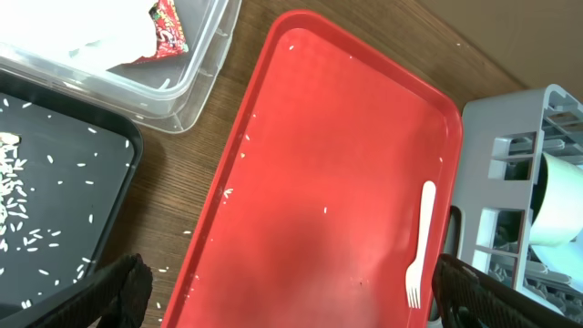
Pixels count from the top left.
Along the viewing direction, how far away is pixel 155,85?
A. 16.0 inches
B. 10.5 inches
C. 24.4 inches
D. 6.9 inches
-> B
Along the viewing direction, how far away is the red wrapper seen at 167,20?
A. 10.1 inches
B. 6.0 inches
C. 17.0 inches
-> A
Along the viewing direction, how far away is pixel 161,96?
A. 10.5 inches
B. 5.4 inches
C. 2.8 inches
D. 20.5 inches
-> A
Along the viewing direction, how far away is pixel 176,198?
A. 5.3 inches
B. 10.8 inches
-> B
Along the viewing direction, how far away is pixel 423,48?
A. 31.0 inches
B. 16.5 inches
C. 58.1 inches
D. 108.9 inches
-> B
